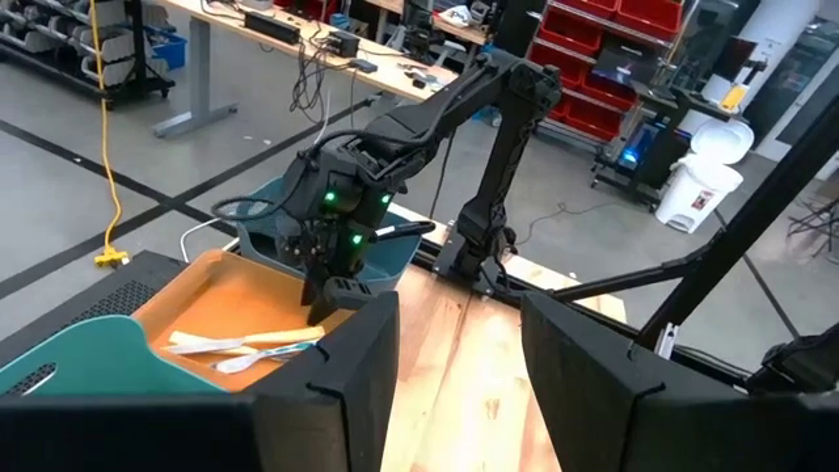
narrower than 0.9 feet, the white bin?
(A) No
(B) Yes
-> A
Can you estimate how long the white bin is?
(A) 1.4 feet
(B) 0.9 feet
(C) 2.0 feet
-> C
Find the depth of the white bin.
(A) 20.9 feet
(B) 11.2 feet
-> B
